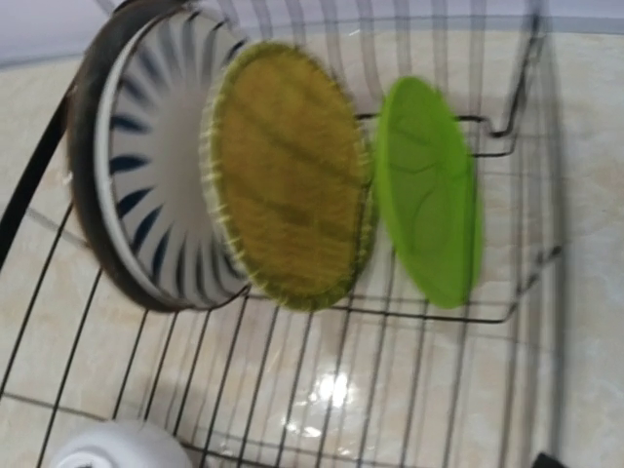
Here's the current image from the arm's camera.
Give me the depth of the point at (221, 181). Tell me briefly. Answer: The point at (221, 181) is at a depth of 26.0 centimetres.
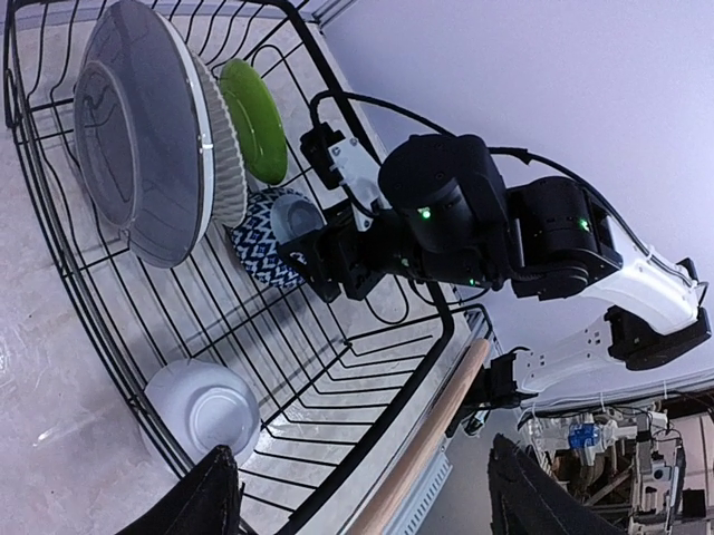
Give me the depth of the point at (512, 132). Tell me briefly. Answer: The point at (512, 132) is at a depth of 64.9 centimetres.
